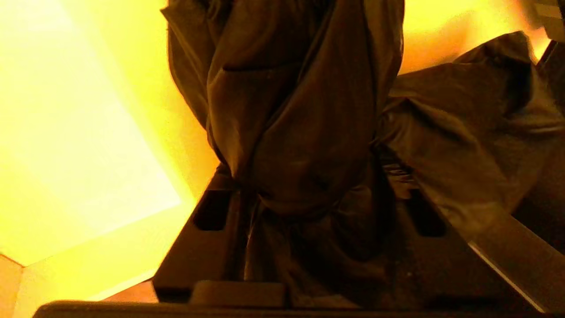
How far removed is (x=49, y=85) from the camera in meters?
0.184

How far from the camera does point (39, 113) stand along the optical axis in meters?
0.193

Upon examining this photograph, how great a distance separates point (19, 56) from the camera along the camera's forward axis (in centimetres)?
16.9

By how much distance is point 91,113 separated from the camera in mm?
206

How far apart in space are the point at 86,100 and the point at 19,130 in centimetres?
5.0

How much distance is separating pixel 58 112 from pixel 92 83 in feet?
0.112

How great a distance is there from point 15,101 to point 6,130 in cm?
2.5

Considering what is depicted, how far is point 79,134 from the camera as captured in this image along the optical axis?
0.701ft

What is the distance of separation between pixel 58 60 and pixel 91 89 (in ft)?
0.079

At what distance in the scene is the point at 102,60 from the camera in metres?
0.184

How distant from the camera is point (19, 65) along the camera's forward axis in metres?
0.172

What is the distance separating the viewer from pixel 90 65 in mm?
184

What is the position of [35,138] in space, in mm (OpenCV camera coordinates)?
(-183, -17, 203)

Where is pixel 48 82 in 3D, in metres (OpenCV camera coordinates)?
(-0.155, -0.052, 0.183)

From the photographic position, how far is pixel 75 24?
167 millimetres

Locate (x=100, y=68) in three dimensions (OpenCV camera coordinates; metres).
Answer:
(-0.124, -0.063, 0.188)
